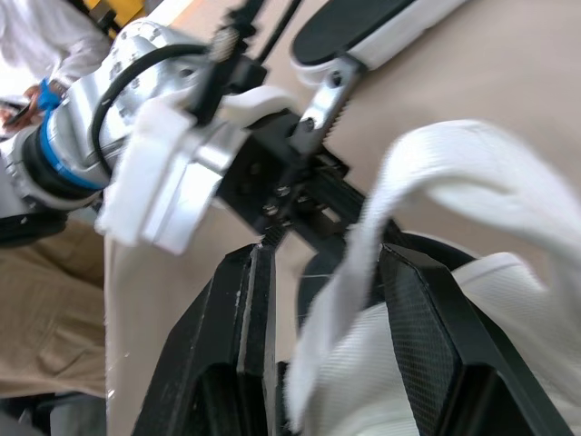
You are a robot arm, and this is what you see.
Operator: Depth reading at point column 409, row 304 (inches)? Digits only.
Robot: 3.0
Operator: Give me the range from the camera to point column 379, row 32. (Unit: inches) Digits only.
Robot: 8.9
Operator: What margin of depth does point column 264, row 101 have over point column 388, row 282 (inches)? Digits only.
Robot: 2.4
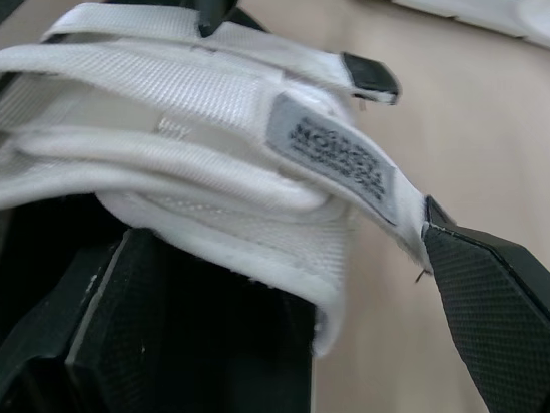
Operator: Depth reading at point column 141, row 405 (inches)? Digits only.
Robot: 2.7
Operator: Give me the range from the camera to the straps @ column 199, row 103. (Unit: inches) Digits only.
Robot: 3.2
Operator: What margin of depth does point column 549, row 32 have over point column 88, row 109 (inches)? Digits only.
Robot: 6.5
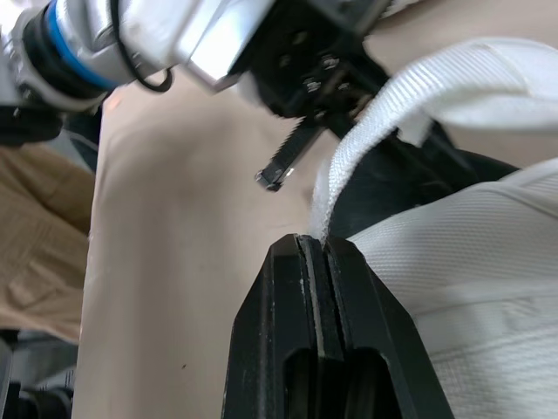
Operator: Depth reading at the white webbing strap @ column 410, row 100 (inches)? Digits only.
Robot: 3.4
Operator: Give me the range from the camera to point column 105, row 44. (Unit: inches) Digits only.
Robot: 7.2
